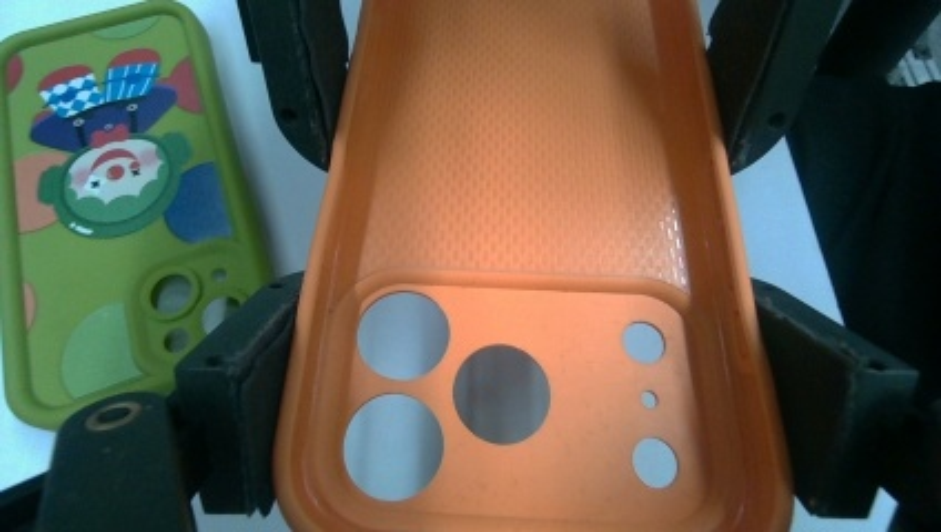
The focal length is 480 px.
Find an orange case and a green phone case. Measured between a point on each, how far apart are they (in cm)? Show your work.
Orange case: pixel (500, 222), depth ≈ 8.7 cm
Green phone case: pixel (114, 211), depth ≈ 15.5 cm
Gap in the image plane ≈ 12.1 cm
Depth gap = 15.5 − 8.7 = 6.8 cm
Straight-line distance = √(gap in the image plane² + depth gap²) = √(12.1² + 6.8²) = 13.9 cm
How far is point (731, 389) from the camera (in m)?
0.07
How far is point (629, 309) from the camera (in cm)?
8.0
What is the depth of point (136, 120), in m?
0.17
